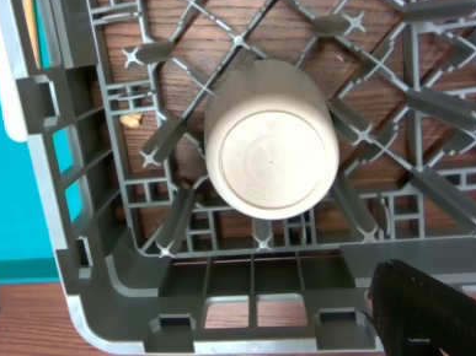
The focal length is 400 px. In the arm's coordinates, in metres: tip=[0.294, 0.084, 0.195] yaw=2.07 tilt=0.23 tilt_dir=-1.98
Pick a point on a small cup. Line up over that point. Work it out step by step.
Small cup: pixel (272, 155)
Where the gripper would land: (211, 165)
Error right in the image ≈ 0.026 m
Error up in the image ≈ 0.006 m
Image right, in the arm's axes = (cos(yaw), sin(yaw)) = (cos(2.07), sin(2.07)) = (-0.479, 0.878)
Image up, in the arm's axes = (-sin(yaw), cos(yaw)) = (-0.878, -0.479)
Move = error right × image right + error up × image up = 0.026 × (-0.479, 0.878) + 0.006 × (-0.878, -0.479) = (-0.018, 0.020) m
Goal = tip + move = (0.294, 0.084) + (-0.018, 0.020) = (0.276, 0.104) m
Distance to move = √((-0.018)² + 0.020²) = 0.027 m
Lined up to begin with (within 0.02 m)? 0.027 ≥ 0.02, so no
